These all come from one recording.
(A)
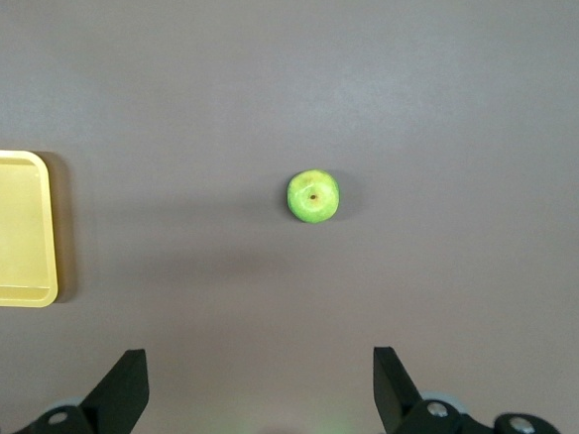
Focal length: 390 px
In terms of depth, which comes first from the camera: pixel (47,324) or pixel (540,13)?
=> Pixel (540,13)
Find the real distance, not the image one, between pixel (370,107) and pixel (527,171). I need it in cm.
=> 27.1cm
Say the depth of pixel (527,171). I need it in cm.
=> 60.7cm
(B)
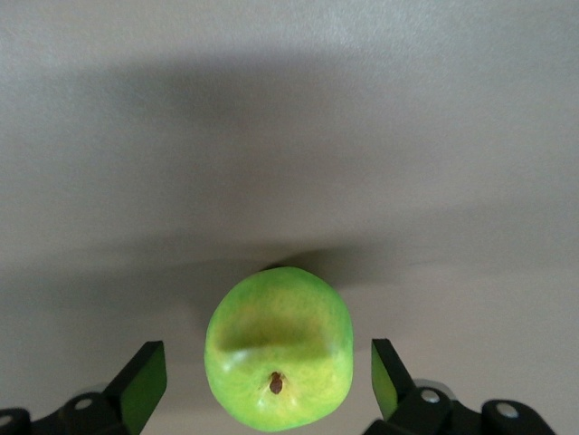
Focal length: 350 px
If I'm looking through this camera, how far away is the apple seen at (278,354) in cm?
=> 16.2cm
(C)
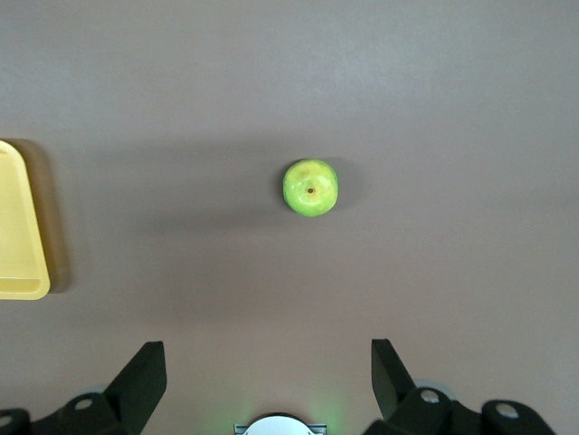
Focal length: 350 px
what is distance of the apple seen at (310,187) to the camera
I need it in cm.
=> 47.6cm
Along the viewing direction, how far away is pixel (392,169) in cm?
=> 52.9cm
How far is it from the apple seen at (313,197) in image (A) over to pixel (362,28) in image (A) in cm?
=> 26.7cm
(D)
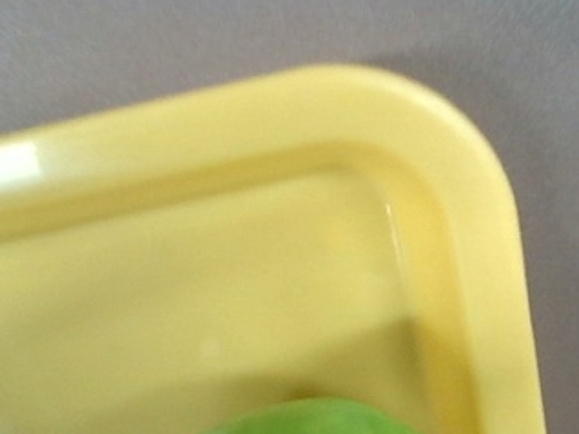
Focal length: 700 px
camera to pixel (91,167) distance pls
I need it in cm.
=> 14.5cm
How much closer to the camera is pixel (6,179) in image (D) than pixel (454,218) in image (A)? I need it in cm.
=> 47.8cm
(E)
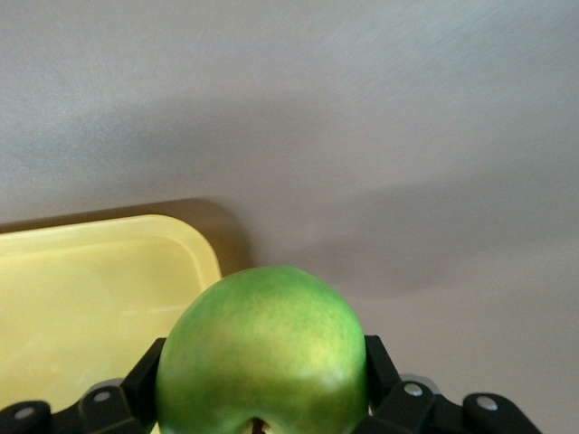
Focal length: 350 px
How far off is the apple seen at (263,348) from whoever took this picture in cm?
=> 11.0cm
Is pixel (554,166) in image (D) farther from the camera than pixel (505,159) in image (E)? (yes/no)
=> No
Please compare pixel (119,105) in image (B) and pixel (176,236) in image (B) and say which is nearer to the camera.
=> Pixel (119,105) in image (B)
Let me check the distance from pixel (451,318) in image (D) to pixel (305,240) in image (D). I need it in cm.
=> 3.9cm
